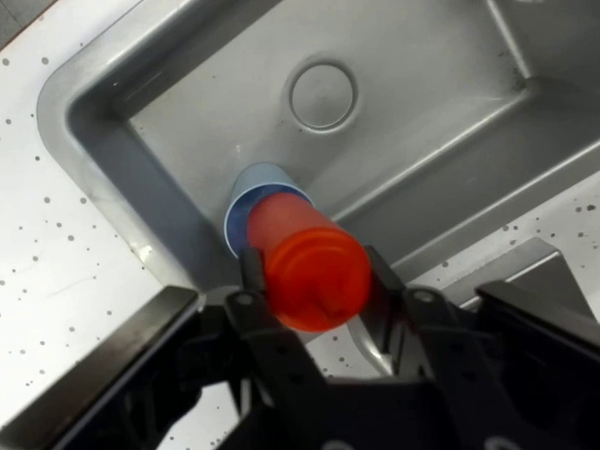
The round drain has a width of 38 mm.
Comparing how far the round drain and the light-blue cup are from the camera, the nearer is the light-blue cup.
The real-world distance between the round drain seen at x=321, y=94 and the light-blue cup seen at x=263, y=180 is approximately 76 mm.
